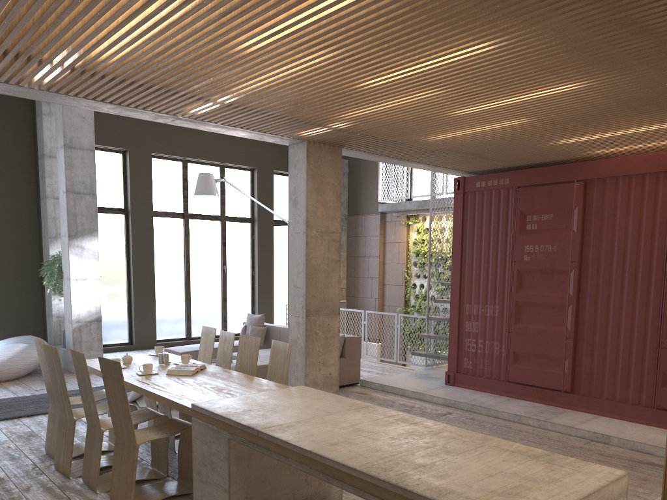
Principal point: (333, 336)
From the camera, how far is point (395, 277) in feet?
44.6

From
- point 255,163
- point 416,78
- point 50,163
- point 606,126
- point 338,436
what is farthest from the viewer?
point 255,163

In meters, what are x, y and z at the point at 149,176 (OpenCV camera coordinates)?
(-3.98, -3.45, 12.35)

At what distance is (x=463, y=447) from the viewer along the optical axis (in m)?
3.16

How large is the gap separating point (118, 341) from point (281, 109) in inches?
348

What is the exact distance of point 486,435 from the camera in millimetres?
3379

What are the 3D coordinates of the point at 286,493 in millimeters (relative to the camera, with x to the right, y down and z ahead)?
(-333, 1129, 4084)

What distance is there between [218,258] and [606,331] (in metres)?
9.43

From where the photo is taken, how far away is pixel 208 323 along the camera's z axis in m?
13.9

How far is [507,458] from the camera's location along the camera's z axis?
299cm

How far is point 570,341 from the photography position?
722 centimetres

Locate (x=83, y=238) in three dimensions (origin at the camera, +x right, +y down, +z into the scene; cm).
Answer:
(-424, -165, 968)

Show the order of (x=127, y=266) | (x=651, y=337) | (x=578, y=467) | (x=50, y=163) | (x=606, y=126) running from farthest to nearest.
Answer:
(x=127, y=266)
(x=50, y=163)
(x=651, y=337)
(x=606, y=126)
(x=578, y=467)

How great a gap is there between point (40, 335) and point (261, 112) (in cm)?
793

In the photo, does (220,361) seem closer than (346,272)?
Yes

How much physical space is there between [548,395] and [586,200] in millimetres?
2508

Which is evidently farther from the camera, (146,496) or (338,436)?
(146,496)

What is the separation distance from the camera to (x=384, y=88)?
437 cm

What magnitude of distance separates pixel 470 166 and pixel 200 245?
765 cm

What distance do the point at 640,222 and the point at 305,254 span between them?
3849mm

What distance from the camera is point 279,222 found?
48.8 ft

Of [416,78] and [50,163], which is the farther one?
[50,163]

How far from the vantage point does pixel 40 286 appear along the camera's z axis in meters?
10.9
